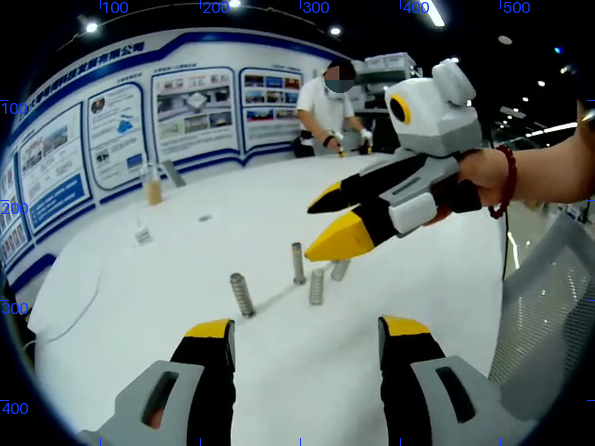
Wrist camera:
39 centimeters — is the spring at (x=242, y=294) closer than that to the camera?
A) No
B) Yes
B
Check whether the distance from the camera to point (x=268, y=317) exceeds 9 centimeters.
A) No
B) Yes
B
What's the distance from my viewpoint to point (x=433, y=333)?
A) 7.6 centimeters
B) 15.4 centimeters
B
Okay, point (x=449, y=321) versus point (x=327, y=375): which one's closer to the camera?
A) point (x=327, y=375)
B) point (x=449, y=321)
A
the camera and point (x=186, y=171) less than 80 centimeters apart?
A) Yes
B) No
B
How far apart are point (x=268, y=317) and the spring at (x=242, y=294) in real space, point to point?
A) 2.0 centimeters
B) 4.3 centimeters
B
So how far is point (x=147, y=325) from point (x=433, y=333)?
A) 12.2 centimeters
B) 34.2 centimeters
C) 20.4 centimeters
B
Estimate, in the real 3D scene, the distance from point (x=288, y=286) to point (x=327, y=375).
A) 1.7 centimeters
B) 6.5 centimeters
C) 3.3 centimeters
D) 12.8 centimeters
D
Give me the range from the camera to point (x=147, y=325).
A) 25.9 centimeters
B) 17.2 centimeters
B
